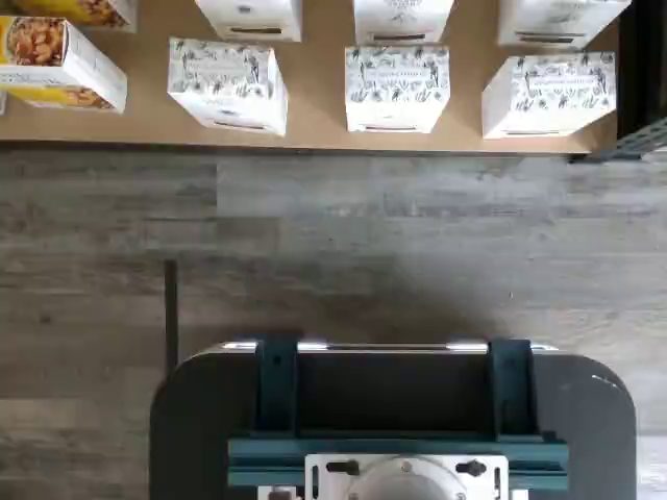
Prompt: Of pixel (329, 134) and pixel (243, 109), which one is farther from the camera?
Response: pixel (329, 134)

Prompt: Say the depth of pixel (21, 106).
Response: 93.7 cm

Prompt: How far back from the lens is pixel (625, 354)?
Response: 98.1 cm

Prompt: Pixel (631, 264): less than 200 cm from camera?
Response: yep

Prompt: Which is the far one, pixel (174, 92) or pixel (408, 245)?
Response: pixel (408, 245)

Prompt: Distance of pixel (21, 106) relative to pixel (243, 109)?
Response: 37.9 cm

Prompt: If I drew a straight line from pixel (329, 134) to pixel (625, 354), how long would it be?
Response: 56.8 cm

